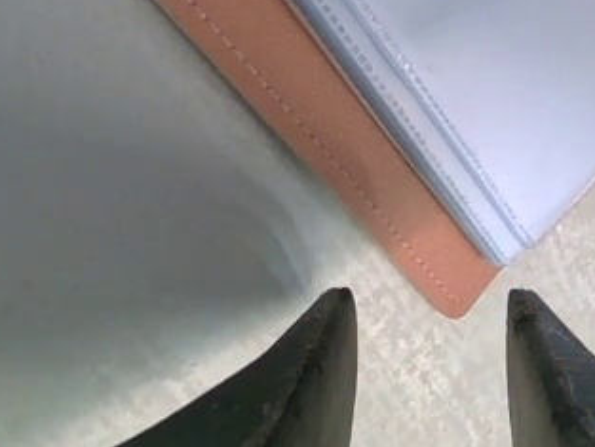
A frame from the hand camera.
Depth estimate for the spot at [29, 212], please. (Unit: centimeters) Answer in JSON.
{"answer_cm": 12.5}
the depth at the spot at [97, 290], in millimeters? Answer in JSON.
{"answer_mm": 135}
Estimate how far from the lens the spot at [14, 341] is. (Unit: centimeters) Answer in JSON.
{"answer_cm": 13.1}
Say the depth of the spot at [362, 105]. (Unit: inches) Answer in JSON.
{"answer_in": 5.5}
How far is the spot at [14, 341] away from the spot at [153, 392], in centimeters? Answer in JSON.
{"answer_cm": 2.6}
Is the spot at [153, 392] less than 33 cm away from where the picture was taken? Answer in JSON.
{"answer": true}
